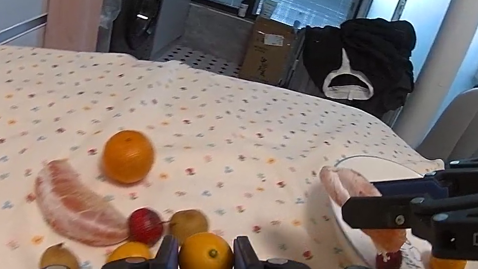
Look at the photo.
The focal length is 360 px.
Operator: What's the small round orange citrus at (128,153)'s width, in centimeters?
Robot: 4.1 centimeters.
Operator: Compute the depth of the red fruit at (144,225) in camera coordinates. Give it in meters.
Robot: 0.235 meters.
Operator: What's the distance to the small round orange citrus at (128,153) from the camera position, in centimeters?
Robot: 27.5 centimeters.
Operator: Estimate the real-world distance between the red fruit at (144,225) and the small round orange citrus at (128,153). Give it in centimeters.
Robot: 6.6 centimeters.
